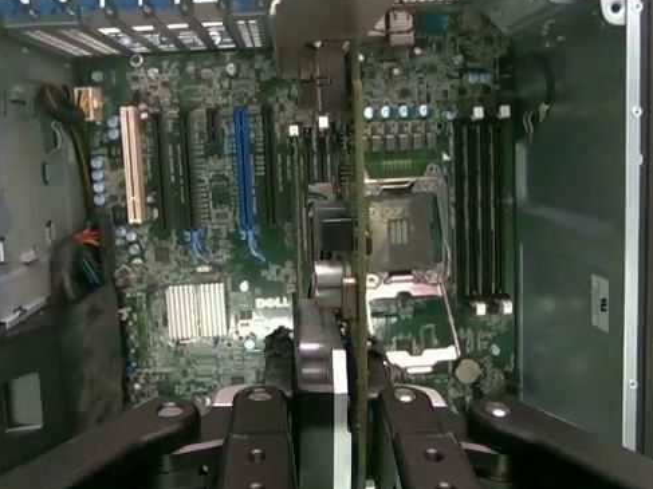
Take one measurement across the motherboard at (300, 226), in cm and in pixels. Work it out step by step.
Actual size: about 31.0 cm
Edges: (105, 253), (511, 198)
Size in the image = sqrt((511 - 105)^2 + (253 - 198)^2) = 410 px
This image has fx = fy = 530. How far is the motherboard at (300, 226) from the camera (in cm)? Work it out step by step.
Depth = focal length * actual size / size in the image = 530 * 31.0 / 410 = 40.1 cm
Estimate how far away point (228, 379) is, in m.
0.415
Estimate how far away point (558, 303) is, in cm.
34.4
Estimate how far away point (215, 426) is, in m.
0.101
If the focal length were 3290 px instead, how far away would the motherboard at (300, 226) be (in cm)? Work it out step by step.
Depth = focal length * actual size / size in the image = 3290 * 31.0 / 410 = 248.8 cm
